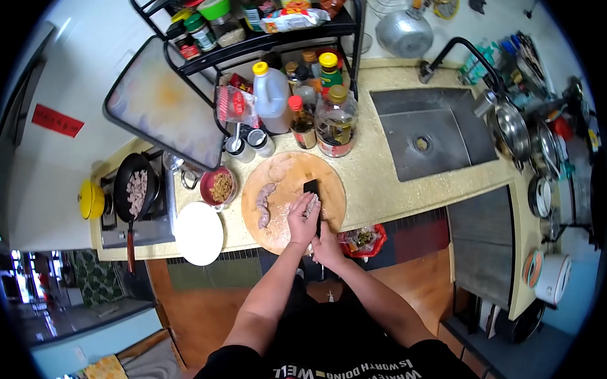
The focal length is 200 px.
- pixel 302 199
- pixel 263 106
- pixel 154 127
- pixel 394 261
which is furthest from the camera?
pixel 394 261

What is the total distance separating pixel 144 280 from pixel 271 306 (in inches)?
83.91

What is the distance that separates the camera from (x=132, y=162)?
0.65 m

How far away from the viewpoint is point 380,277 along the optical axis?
136.8cm

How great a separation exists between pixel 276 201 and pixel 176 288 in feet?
5.48

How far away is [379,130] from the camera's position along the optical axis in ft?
2.10

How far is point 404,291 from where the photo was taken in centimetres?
140.0

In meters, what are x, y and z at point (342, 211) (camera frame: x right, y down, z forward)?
(0.118, 0.066, 0.607)

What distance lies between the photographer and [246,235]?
0.65m

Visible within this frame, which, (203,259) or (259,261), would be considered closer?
(203,259)

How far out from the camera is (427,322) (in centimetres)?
125.8

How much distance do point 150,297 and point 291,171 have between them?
221.0cm

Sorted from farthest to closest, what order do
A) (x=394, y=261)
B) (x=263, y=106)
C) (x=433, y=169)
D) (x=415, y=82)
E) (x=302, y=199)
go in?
1. (x=394, y=261)
2. (x=433, y=169)
3. (x=415, y=82)
4. (x=302, y=199)
5. (x=263, y=106)

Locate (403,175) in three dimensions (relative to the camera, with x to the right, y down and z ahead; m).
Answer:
(0.480, -0.069, 0.888)

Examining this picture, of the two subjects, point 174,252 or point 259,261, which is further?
point 259,261

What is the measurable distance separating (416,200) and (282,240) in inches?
18.17

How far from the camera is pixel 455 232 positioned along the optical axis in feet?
4.11

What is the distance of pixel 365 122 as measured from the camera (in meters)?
0.66

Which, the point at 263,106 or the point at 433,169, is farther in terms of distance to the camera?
the point at 433,169

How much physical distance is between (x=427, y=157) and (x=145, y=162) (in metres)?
1.27

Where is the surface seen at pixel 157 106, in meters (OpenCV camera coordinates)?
(-0.356, -0.210, 0.370)

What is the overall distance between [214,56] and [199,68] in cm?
4.4

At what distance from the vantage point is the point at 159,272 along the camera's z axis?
155.6 cm
